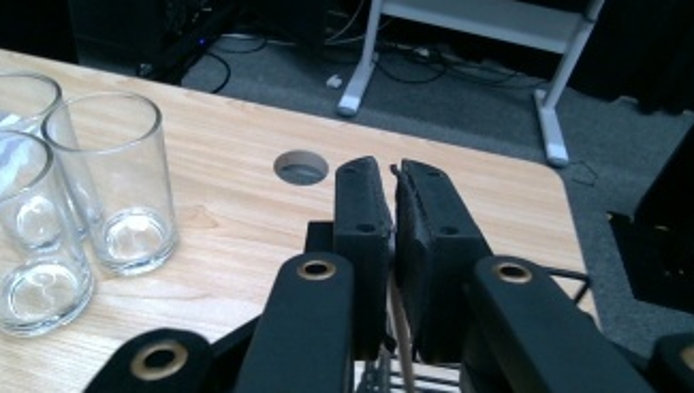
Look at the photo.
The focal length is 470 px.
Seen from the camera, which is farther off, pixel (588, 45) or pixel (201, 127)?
pixel (588, 45)
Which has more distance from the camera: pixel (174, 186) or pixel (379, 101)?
pixel (379, 101)
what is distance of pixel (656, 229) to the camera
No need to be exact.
4ft
